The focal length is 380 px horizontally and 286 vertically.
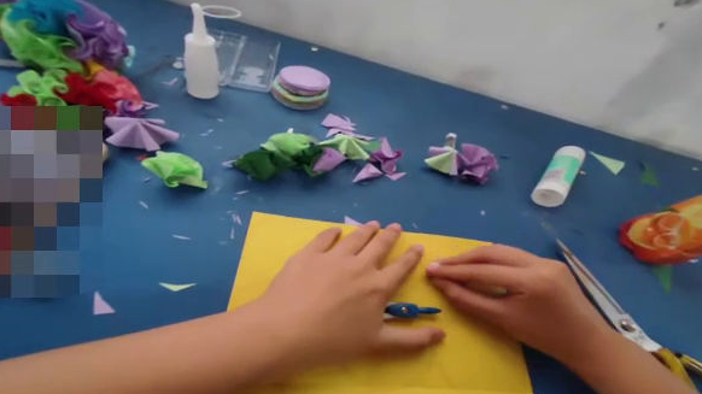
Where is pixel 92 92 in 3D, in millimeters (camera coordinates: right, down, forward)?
(-209, -111, 302)

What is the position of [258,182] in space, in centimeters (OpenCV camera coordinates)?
(-8.0, -1.5, 32.1)

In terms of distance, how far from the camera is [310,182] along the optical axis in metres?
0.339

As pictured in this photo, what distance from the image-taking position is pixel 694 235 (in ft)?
1.105

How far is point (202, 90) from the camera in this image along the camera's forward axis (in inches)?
14.46

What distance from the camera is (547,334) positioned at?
0.245 meters

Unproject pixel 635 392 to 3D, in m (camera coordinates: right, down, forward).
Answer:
(0.168, 0.154, 0.229)

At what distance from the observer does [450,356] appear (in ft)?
0.846

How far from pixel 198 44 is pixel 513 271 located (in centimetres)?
34.2

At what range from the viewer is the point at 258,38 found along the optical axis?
18.33 inches

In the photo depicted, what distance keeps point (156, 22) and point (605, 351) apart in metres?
0.585

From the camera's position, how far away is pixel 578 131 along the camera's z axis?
524 mm

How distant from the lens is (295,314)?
20.9cm

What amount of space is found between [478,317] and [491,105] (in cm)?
37.4

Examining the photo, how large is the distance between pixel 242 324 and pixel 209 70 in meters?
0.301

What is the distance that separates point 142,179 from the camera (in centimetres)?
29.4
